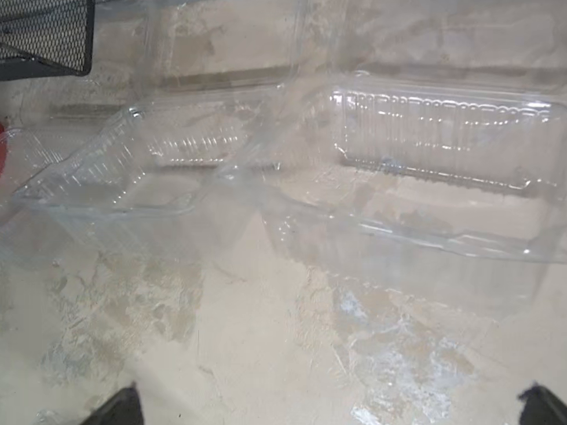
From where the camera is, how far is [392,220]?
24.1 centimetres

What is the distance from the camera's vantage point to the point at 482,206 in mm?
213

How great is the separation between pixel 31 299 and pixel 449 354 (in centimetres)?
44.1

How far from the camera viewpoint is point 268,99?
0.935 ft

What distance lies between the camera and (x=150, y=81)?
0.36 m

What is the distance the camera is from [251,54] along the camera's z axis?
0.29 meters

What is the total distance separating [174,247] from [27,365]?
0.26 metres

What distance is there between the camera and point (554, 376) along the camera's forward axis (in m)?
0.19

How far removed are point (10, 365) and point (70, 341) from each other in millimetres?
118

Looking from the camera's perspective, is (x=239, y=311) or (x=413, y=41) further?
(x=239, y=311)

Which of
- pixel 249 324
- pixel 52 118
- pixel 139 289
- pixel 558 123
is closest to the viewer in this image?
pixel 558 123

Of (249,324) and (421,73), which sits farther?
(249,324)

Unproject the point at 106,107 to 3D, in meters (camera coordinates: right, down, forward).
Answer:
(-0.167, -0.095, 0.398)

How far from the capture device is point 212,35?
1.030 feet

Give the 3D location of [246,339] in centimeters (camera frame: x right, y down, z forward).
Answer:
(-2.5, 8.5, 29.5)

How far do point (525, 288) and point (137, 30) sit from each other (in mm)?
363

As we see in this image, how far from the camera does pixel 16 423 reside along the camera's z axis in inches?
18.44

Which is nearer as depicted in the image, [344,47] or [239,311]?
[344,47]

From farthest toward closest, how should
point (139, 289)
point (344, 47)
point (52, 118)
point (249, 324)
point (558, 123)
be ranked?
point (52, 118), point (139, 289), point (249, 324), point (344, 47), point (558, 123)

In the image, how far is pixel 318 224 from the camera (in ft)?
0.88

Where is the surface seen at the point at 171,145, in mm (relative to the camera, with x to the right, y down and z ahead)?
(-92, -54, 344)

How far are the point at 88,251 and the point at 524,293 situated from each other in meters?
0.38

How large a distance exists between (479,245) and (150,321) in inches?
10.76
